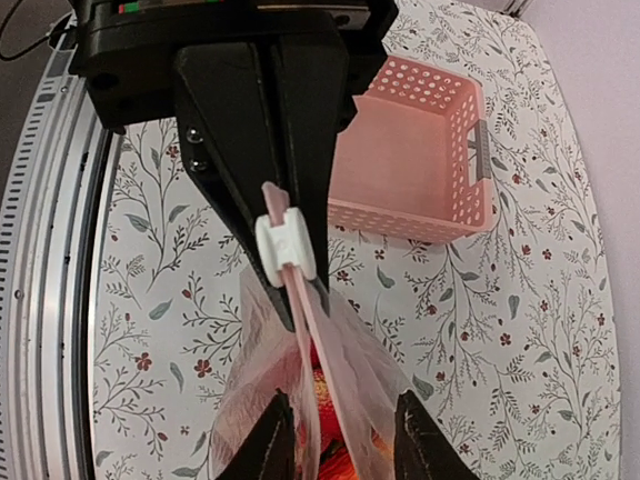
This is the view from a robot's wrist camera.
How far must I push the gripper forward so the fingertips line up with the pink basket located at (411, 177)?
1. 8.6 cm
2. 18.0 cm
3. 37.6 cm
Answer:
3
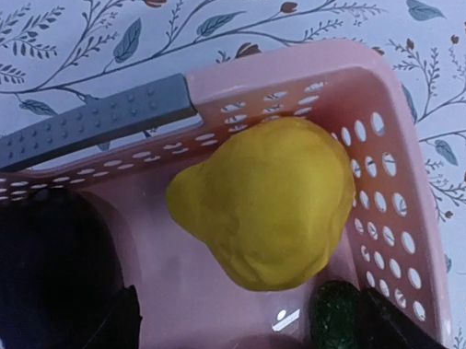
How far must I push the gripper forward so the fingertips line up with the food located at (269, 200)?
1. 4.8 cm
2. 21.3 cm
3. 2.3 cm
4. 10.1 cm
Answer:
3
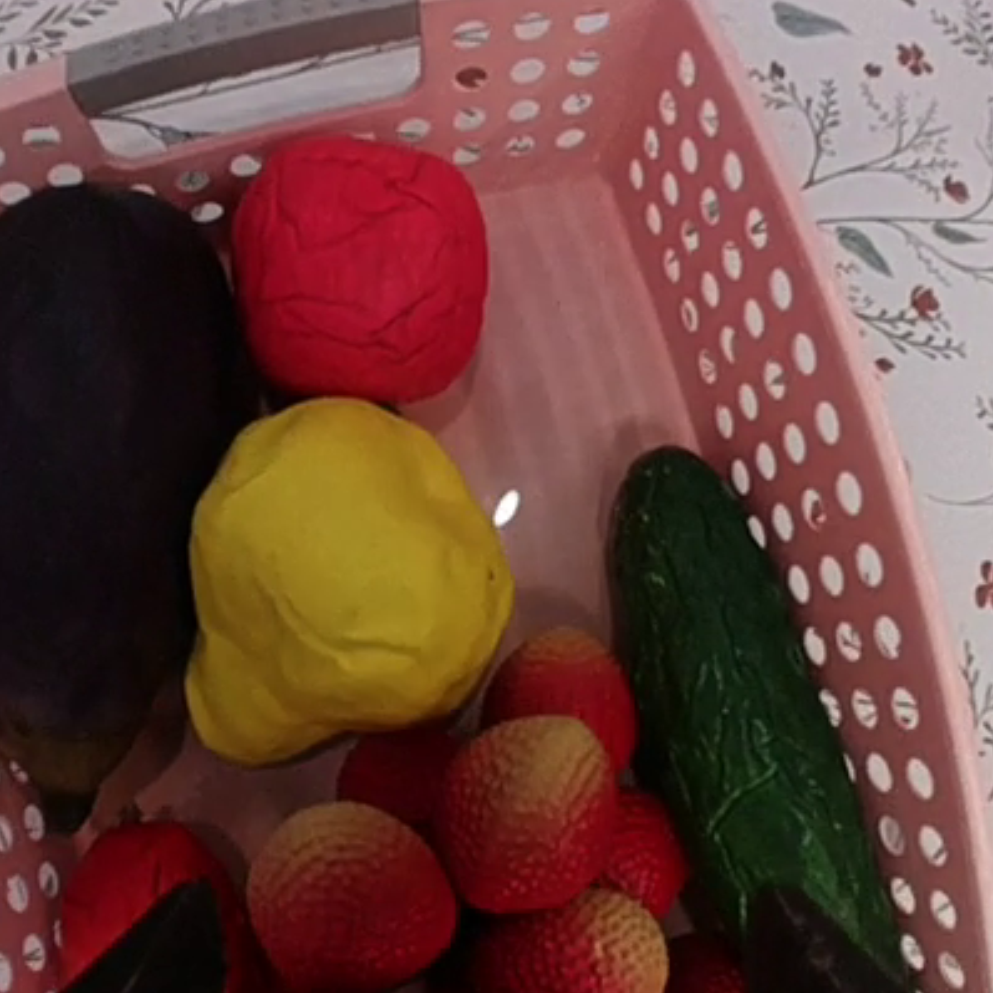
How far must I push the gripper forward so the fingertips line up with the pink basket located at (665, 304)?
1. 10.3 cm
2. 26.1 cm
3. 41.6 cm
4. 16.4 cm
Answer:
4
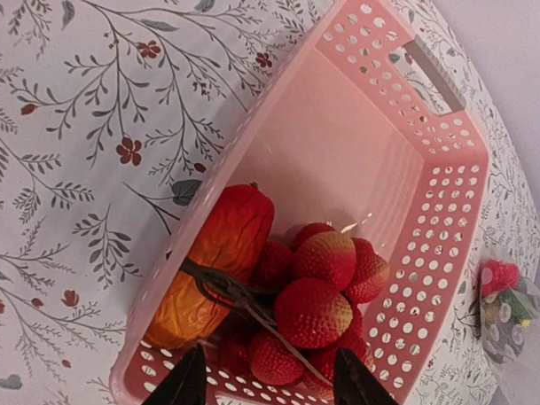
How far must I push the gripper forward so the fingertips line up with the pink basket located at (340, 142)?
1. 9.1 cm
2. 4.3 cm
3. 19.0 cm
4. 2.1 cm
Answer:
3
